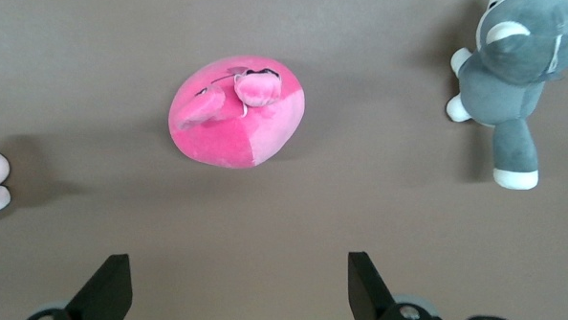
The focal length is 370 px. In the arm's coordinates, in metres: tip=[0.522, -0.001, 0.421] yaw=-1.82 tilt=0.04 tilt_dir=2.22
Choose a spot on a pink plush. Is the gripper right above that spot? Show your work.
Pink plush: at (235, 113)
Going straight down, the gripper lands at: (258, 140)
Offset right in the picture ≈ -0.025 m
Offset up in the picture ≈ 0.034 m
Picture right, in the arm's axes = (cos(yaw), sin(yaw)) = (cos(-1.82), sin(-1.82)) = (-0.247, -0.969)
Picture up, in the arm's axes = (-sin(yaw), cos(yaw)) = (0.969, -0.247)
Move = offset right × picture right + offset up × picture up = -0.025 × (-0.247, -0.969) + 0.034 × (0.969, -0.247) = (0.039, 0.016) m
Goal = tip + move = (0.522, -0.001) + (0.039, 0.016) = (0.561, 0.015) m
Length of the move = √(0.039² + 0.016²) = 0.042 m
Lined up (within 0.02 m)? 0.042 ≥ 0.02, so no
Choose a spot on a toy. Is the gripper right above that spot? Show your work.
Toy: at (522, 39)
Going straight down, the gripper lands at: (258, 140)
Offset right in the picture ≈ 0.299 m
Offset up in the picture ≈ 0.112 m
Picture right, in the arm's axes = (cos(yaw), sin(yaw)) = (cos(-1.82), sin(-1.82)) = (-0.247, -0.969)
Picture up, in the arm's axes = (-sin(yaw), cos(yaw)) = (0.969, -0.247)
Move = offset right × picture right + offset up × picture up = 0.299 × (-0.247, -0.969) + 0.112 × (0.969, -0.247) = (0.035, -0.317) m
Goal = tip + move = (0.522, -0.001) + (0.035, -0.317) = (0.557, -0.318) m
Length of the move = √(0.035² + (-0.317)²) = 0.319 m
Lined up (within 0.02 m)? 0.319 ≥ 0.02, so no
